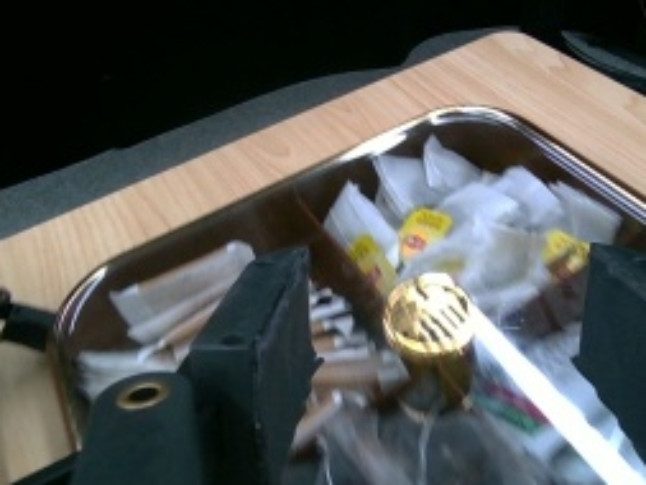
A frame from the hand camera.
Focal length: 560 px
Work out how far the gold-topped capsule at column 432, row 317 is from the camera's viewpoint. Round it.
20cm.
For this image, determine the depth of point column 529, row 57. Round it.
45cm.
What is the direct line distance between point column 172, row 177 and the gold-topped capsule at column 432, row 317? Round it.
27cm.
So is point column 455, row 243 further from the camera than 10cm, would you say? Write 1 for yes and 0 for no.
1
